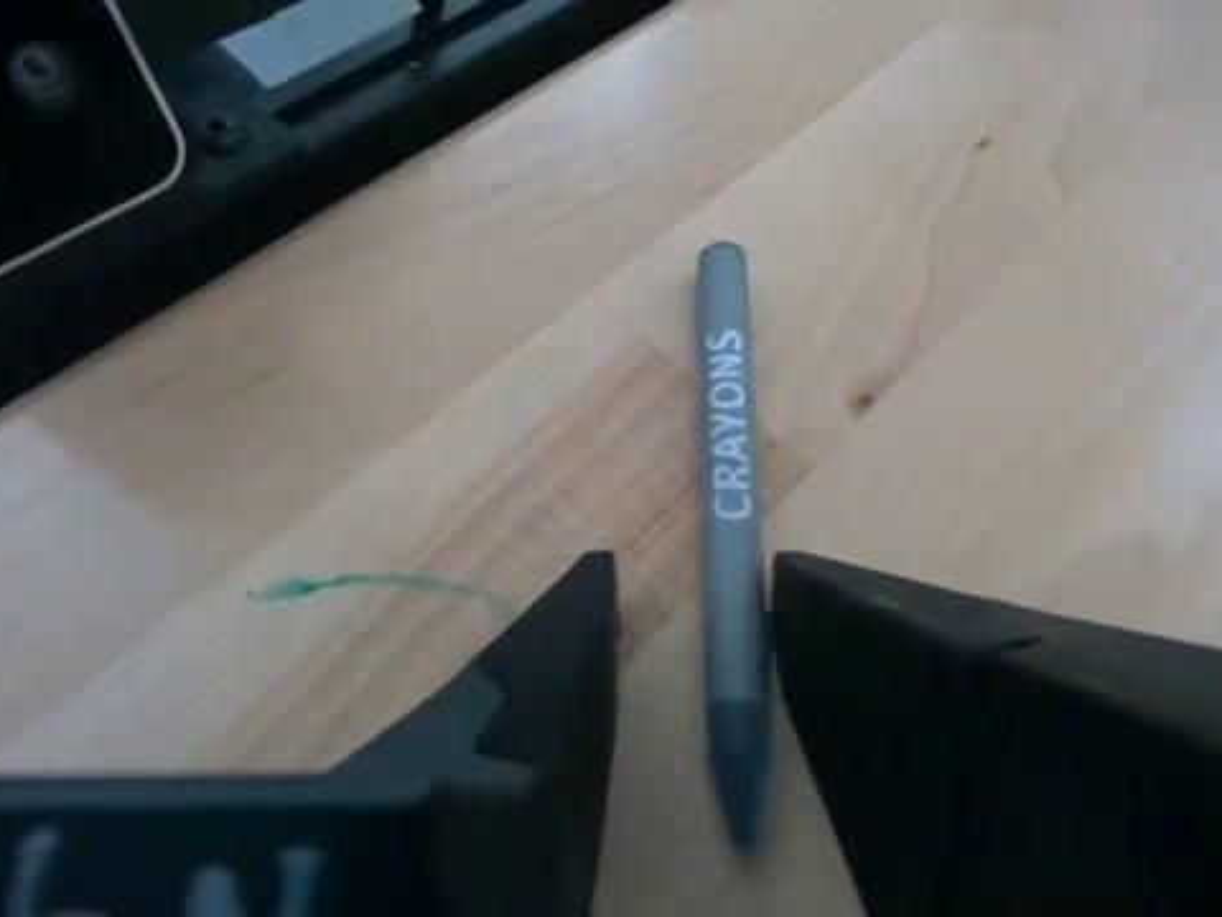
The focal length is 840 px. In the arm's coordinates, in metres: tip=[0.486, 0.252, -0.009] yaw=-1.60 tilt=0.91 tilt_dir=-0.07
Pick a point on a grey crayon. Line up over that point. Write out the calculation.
Grey crayon: at (726, 436)
Where the gripper would land: (718, 595)
Gap right in the picture ≈ 0.002 m
Gap up in the picture ≈ 0.023 m
Picture right, in the arm's axes = (cos(yaw), sin(yaw)) = (cos(-1.60), sin(-1.60)) = (-0.029, -1.000)
Picture up, in the arm's axes = (-sin(yaw), cos(yaw)) = (1.000, -0.029)
Move = gap right * picture right + gap up * picture up = 0.002 * (-0.029, -1.000) + 0.023 * (1.000, -0.029) = (0.023, -0.003) m
Target = tip + move = (0.486, 0.252) + (0.023, -0.003) = (0.509, 0.249) m
Distance to move = sqrt(0.023^2 + (-0.003)^2) = 0.023 m
Lined up already (within 0.02 m)? 0.023 >= 0.02, so no
